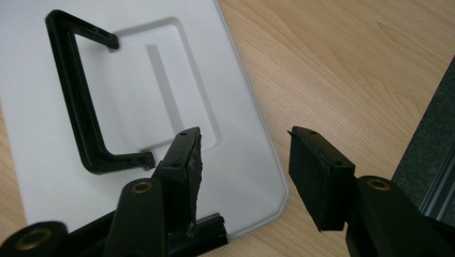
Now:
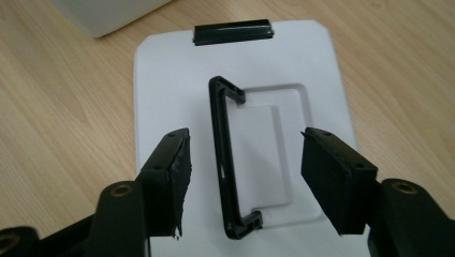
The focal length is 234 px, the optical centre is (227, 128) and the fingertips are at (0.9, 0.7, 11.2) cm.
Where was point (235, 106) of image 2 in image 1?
[106, 51]
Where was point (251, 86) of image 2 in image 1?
[122, 28]
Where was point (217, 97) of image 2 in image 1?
[56, 32]
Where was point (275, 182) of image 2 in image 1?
[160, 120]
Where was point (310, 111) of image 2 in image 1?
[188, 44]
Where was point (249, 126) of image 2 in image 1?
[125, 69]
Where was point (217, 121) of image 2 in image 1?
[59, 56]
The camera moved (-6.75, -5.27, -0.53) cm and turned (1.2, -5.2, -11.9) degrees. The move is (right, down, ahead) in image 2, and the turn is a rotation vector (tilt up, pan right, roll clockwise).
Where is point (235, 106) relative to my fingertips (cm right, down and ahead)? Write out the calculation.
Same point in image 1: (106, 51)
Lens distortion: small
Without the rotation = (106, 51) rotated by (-1.2, 5.2, 11.9) degrees = (149, 39)
Shift in x = 149 − 235 = -86 px
Pixels from centre = 149 − 227 = -78 px
Depth = (focal length × move right − pixels from centre × move ahead) / shift = (234 × (-6.75) − (-78) × (-0.53)) / (-86) = (-1579.5 − 41.34) / (-86) = -1620.84 / (-86) = 18.8 cm
Right of the camera = (x − centre x) × depth / focal length = (235 − 227) × 18.8 / 234 = 0.6 cm
Down from the camera = (y − centre y) × depth / focal length = (106 − 128) × 18.8 / 234 = -1.8 cm
Offset = (right, down, depth) − fingertips = (0.6, -1.8, 18.8) − (0.9, 0.7, 11.2) = (-0.3, -2.5, 7.6) cm
Between the fingers? no
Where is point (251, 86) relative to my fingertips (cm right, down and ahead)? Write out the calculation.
Same point in image 1: (122, 28)
Lens distortion: small
Without the rotation = (122, 28) rotated by (-1.2, 5.2, 11.9) degrees = (168, 20)
Shift in x = 168 − 251 = -83 px
Pixels from centre = 168 − 227 = -59 px
Depth = (focal length × move right − pixels from centre × move ahead) / shift = (234 × (-6.75) − (-59) × (-0.53)) / (-83) = (-1579.5 − 31.27) / (-83) = -1610.77 / (-83) = 19.4 cm
Right of the camera = (x − centre x) × depth / focal length = (251 − 227) × 19.4 / 234 = 2.0 cm
Down from the camera = (y − centre y) × depth / focal length = (86 − 128) × 19.4 / 234 = -3.5 cm
Offset = (right, down, depth) − fingertips = (2.0, -3.5, 19.4) − (0.9, 0.7, 11.2) = (1.1, -4.2, 8.2) cm
Between the fingers? no
